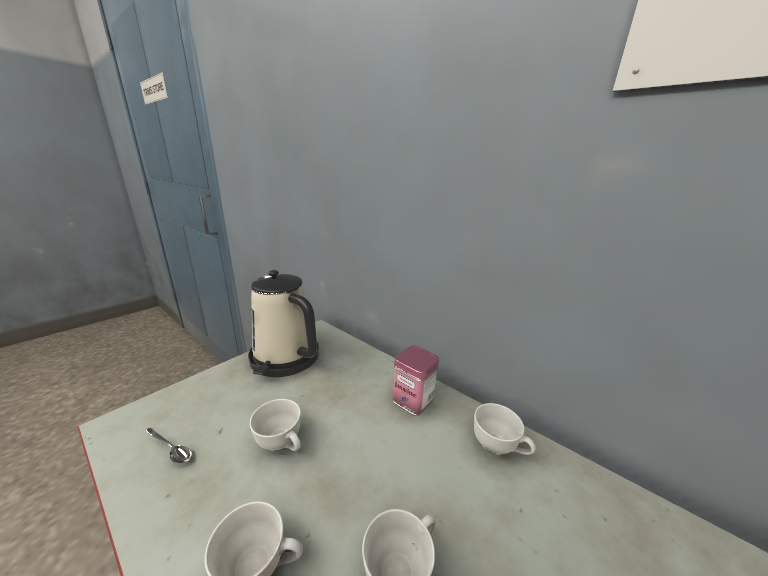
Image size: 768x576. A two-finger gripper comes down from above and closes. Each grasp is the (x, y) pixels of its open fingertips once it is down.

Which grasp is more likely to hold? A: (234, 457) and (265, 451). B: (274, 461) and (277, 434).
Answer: B

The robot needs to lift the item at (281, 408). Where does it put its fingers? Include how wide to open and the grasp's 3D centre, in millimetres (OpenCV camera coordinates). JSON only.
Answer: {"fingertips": [[256, 453], [302, 428]], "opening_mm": 83, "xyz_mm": [-184, 271, 522]}

